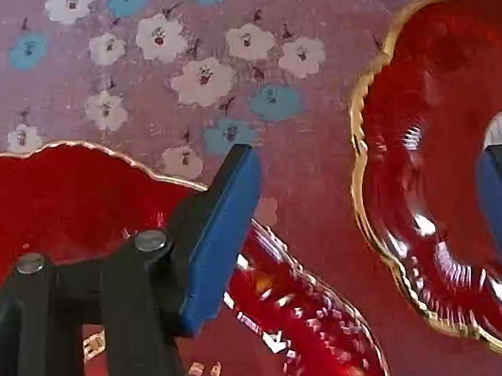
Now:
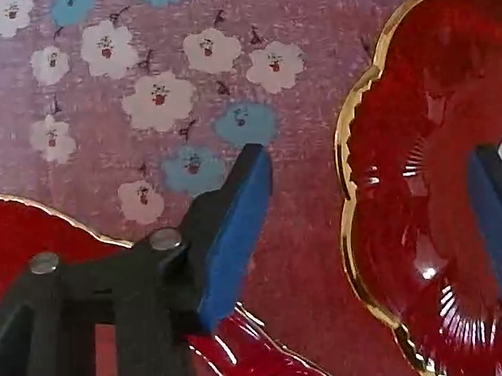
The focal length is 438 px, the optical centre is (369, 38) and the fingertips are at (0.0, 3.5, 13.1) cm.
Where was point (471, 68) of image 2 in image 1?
[465, 63]
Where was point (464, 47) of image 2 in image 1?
[459, 46]
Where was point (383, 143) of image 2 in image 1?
[389, 122]
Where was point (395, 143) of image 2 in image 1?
[400, 122]
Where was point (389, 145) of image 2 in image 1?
[395, 124]
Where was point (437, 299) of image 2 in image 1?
[433, 253]
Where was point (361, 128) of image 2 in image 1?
[371, 108]
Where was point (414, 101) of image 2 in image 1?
[416, 89]
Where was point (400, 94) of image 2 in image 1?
[404, 82]
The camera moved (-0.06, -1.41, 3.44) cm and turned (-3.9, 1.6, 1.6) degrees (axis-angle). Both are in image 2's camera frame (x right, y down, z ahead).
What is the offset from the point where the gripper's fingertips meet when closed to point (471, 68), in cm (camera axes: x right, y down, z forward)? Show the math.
Match in image 1: (465, 63)
Lens distortion: small
With the camera's turn undone = (465, 63) rotated by (3.9, -1.6, -1.6) degrees = (452, 31)
Parallax in y = 31 - 68 = -37 px
Pixels from centre = 31 - 38 = -7 px
Depth = (focal length * move down - pixels from centre * move ahead) / parallax = (438 * (-1.41) - (-7) * 3.44) / (-37) = (-617.58 - (-24.08)) / (-37) = -593.5 / (-37) = 16.0 cm
Right of the camera = (x - centre x) * depth / focal length = (471 - 369) * 16.0 / 438 = 3.7 cm
Down from the camera = (y - centre y) * depth / focal length = (68 - 38) * 16.0 / 438 = 1.1 cm
From the fingertips = (right, down, depth) - fingertips = (3.7, 1.1, 16.0) - (0.0, 3.5, 13.1) = (3.7, -2.4, 2.9) cm
Between the fingers? no
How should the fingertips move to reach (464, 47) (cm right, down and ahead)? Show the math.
Match in image 1: (459, 46)
Lens distortion: small
With the camera's turn undone = (459, 46) rotated by (3.9, -1.6, -1.6) degrees = (446, 14)
Parallax in y = 14 - 47 = -33 px
Pixels from centre = 14 - 38 = -24 px
Depth = (focal length * move down - pixels from centre * move ahead) / parallax = (438 * (-1.41) - (-24) * 3.44) / (-33) = (-617.58 - (-82.56)) / (-33) = -535.02 / (-33) = 16.2 cm
Right of the camera = (x - centre x) * depth / focal length = (464 - 369) * 16.2 / 438 = 3.5 cm
Down from the camera = (y - centre y) * depth / focal length = (47 - 38) * 16.2 / 438 = 0.3 cm
From the fingertips = (right, down, depth) - fingertips = (3.5, 0.3, 16.2) - (0.0, 3.5, 13.1) = (3.5, -3.2, 3.1) cm
Between the fingers? no
